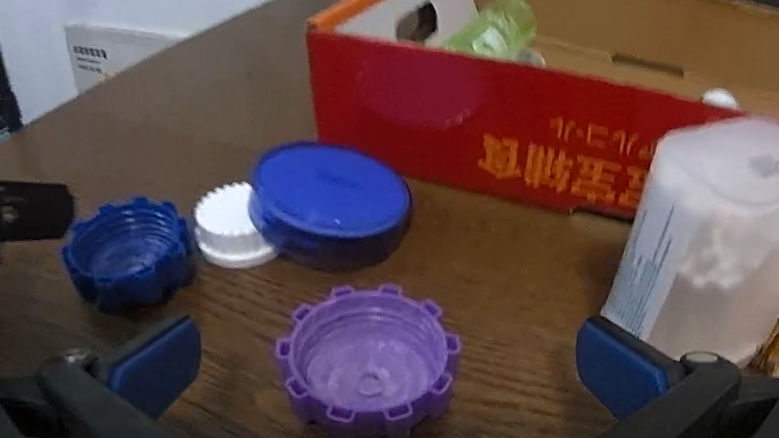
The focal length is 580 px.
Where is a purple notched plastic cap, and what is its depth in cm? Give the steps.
Pixel: (369, 361)
Opposite edges: (280, 365), (457, 362)
Size in pixels = sqrt((457 - 280)**2 + (365 - 362)**2) = 177 px
Real size ~ 5.1 cm
Distance from the camera = focal length * real size / size in pixels = 580 * 5.1 / 177 = 16.7 cm
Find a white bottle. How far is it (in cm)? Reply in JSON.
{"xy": [739, 196], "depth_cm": 13.0}
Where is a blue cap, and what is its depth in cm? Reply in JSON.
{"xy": [118, 276], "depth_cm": 19.0}
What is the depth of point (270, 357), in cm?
18.9
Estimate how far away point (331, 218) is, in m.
0.216
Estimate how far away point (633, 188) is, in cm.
23.2
